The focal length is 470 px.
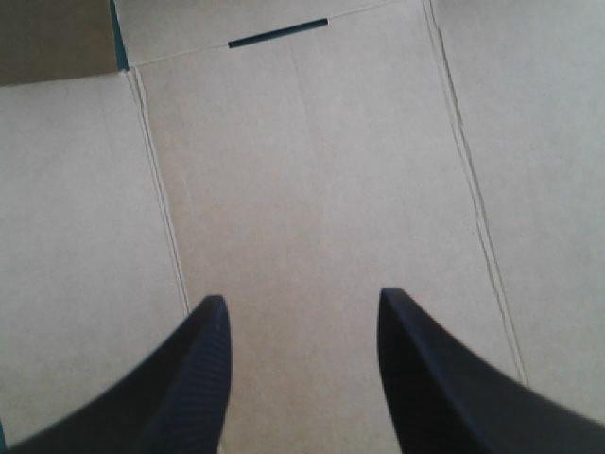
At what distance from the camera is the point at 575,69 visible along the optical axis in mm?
278

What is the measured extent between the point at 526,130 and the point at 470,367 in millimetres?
234

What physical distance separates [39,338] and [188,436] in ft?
0.785

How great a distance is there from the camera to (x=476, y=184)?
0.277m

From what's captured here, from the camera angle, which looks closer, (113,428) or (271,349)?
(113,428)

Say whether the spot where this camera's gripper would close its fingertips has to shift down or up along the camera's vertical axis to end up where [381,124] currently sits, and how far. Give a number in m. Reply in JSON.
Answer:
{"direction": "up", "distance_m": 0.079}

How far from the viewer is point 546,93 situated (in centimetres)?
27.8

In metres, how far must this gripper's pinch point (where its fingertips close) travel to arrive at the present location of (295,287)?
0.157

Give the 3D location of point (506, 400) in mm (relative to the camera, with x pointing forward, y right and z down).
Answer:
(70, 31, 29)

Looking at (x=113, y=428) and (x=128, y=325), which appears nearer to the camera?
(x=113, y=428)

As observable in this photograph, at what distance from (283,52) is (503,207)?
15.9 cm

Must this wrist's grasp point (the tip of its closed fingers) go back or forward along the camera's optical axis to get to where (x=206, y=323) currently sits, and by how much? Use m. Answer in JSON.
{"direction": "back", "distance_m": 0.022}

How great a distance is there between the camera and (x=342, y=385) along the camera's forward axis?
27.4 cm

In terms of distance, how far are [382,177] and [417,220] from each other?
0.033 metres

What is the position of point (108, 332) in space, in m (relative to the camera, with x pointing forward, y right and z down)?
(0.275, -0.111, 0.075)

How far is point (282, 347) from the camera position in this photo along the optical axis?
0.900 ft

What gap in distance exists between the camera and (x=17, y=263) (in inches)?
10.89

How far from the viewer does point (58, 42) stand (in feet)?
0.915

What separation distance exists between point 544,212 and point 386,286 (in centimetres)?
10.2

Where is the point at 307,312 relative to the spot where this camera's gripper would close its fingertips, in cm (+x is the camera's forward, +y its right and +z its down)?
(15.5, 0.4, 3.3)

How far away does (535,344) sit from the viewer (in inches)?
10.79

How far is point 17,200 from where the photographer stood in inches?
10.93

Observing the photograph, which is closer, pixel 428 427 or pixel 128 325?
pixel 428 427

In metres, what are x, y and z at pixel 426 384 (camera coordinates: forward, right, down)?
(0.082, 0.022, 0.031)

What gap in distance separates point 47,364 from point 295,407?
0.479 ft
